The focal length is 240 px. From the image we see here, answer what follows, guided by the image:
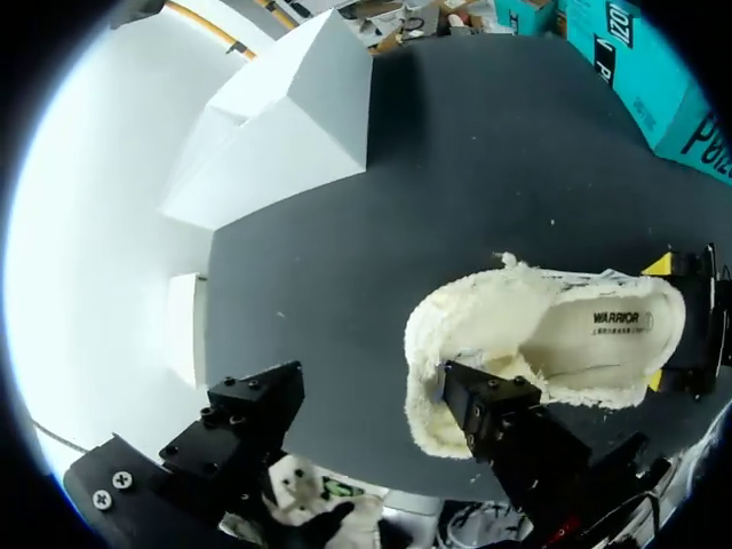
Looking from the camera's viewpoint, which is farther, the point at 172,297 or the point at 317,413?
the point at 172,297

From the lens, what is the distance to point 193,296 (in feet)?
2.45

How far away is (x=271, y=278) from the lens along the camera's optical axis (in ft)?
1.05

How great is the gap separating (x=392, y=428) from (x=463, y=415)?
170 millimetres

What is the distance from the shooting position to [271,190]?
0.30 meters

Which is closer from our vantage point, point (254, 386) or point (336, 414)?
point (254, 386)

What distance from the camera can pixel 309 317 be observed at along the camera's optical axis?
0.28 m

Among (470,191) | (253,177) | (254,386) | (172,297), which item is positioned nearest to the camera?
(254,386)

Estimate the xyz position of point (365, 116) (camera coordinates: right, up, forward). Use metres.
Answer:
(-0.010, 0.225, 0.274)

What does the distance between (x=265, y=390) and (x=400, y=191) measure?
232 millimetres

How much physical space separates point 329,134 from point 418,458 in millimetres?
339

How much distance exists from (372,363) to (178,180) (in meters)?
0.50

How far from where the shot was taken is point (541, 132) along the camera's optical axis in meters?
0.18

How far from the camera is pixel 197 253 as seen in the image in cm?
109.4

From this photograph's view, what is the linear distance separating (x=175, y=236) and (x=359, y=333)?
4.285ft

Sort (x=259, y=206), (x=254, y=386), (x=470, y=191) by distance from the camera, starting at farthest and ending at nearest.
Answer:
(x=259, y=206) → (x=470, y=191) → (x=254, y=386)

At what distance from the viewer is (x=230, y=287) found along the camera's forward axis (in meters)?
0.37

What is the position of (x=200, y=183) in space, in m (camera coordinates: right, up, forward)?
(-0.238, 0.135, 0.252)

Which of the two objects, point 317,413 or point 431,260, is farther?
point 317,413

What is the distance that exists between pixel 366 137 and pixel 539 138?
21.4 cm

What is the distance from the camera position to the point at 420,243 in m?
0.23

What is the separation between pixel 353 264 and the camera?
0.858 feet

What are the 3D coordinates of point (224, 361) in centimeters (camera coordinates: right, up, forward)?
(-27.1, -14.8, 36.4)
